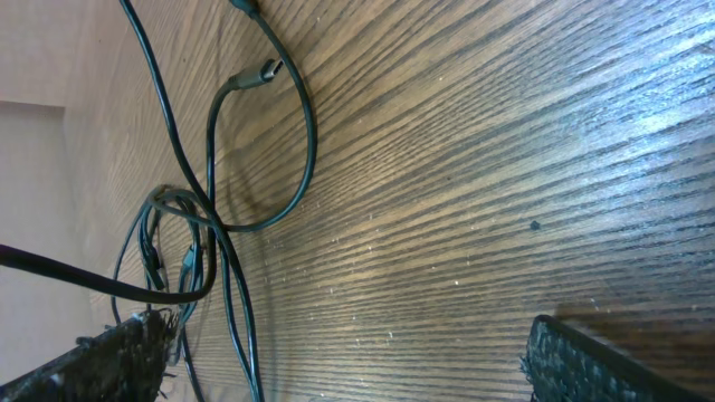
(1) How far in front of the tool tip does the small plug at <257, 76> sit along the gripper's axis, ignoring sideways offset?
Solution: 0.148m or so.
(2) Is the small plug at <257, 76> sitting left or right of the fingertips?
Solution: The small plug at <257, 76>? left.
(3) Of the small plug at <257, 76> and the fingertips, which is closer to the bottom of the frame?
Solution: The fingertips are closer to the bottom edge than the small plug at <257, 76>.
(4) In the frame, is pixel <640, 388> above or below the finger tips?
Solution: Pixel <640, 388> appears below the finger tips in the frame.
